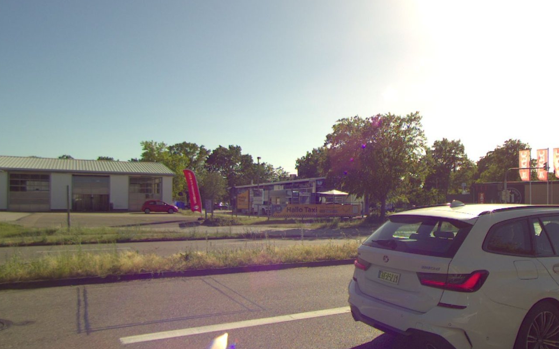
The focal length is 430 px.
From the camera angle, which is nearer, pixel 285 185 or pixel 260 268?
pixel 260 268

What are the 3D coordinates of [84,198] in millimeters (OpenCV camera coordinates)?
(-22915, 2861, 53589)

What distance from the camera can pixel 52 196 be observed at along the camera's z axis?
169ft

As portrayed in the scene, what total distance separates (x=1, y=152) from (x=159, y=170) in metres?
20.0

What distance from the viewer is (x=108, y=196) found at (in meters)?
53.9

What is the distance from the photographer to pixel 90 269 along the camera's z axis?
26.2 ft

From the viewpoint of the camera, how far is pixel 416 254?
3.43 meters

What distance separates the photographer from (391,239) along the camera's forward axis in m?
3.76

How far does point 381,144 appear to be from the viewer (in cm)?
2995

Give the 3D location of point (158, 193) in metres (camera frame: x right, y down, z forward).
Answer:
(-15.18, 2.38, 56.54)

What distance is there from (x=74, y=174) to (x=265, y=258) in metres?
49.5

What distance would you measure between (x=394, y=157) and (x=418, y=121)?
164 inches

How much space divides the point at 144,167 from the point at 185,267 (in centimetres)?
5064

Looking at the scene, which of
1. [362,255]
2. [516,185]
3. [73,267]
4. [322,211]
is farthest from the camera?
[516,185]

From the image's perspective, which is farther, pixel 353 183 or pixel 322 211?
pixel 322 211

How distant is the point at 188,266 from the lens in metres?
8.55

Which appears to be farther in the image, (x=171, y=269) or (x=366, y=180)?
(x=366, y=180)

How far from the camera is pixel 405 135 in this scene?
3332 cm

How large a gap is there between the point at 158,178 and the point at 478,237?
55.7 meters

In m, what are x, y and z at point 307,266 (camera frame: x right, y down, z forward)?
(0.65, 1.97, 9.49)

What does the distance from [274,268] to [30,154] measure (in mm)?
59725

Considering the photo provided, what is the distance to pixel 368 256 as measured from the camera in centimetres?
393

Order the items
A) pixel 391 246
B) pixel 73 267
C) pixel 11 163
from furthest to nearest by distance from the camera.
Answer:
pixel 11 163
pixel 73 267
pixel 391 246
